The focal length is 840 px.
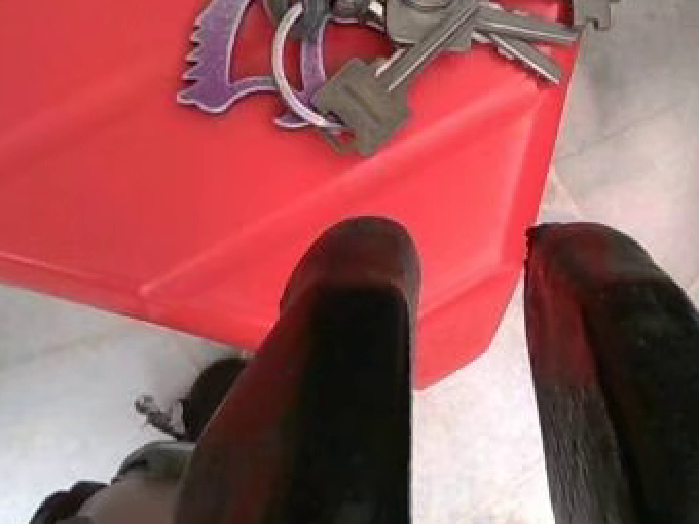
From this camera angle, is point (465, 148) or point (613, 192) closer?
point (465, 148)

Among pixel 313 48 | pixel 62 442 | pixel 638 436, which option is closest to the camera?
pixel 638 436

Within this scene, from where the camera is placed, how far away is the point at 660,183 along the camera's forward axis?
0.668 m

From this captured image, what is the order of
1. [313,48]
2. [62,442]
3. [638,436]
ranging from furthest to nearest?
1. [62,442]
2. [313,48]
3. [638,436]

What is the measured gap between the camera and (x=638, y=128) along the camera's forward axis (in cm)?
66.7

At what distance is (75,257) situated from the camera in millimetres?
217

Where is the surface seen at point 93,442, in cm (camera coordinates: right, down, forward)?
(-18.9, 13.4, 65.1)

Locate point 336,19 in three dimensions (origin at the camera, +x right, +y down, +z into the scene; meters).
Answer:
(-0.003, -0.064, 0.215)

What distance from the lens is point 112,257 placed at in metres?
0.216

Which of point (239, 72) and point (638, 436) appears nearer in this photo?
point (638, 436)

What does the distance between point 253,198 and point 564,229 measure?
13.4cm

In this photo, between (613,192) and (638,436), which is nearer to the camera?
(638,436)

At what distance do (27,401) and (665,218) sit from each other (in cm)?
51.9

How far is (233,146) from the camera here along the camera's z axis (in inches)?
8.47

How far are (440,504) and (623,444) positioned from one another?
62.5 centimetres

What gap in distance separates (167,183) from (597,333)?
164 millimetres

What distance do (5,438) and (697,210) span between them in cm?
57.1

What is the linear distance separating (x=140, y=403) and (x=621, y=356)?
24.18 inches

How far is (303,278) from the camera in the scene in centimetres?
8.2

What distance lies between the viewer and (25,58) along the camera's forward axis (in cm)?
21.7

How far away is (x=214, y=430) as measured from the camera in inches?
2.71

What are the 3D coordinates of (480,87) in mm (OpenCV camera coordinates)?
(35, -46, 216)

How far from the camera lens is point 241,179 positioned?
8.47 inches
